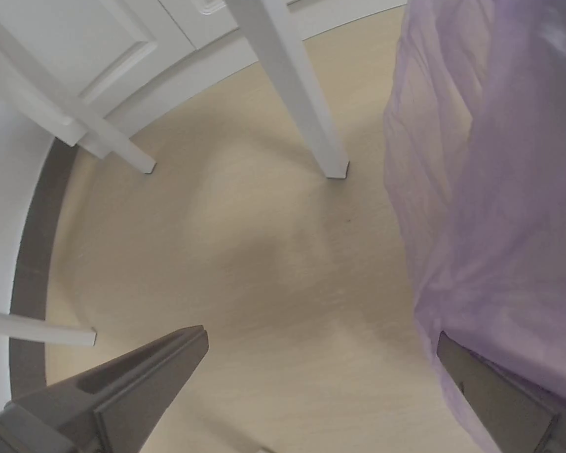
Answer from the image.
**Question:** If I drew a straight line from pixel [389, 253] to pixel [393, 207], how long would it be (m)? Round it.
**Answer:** ~0.05 m

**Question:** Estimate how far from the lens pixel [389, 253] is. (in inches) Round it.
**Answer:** ~9 in

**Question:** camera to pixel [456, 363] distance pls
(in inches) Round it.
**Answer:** ~3 in

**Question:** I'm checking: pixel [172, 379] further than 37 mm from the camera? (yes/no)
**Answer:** yes

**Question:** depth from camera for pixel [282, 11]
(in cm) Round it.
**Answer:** ~13 cm

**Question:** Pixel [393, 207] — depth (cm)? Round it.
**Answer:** ~25 cm

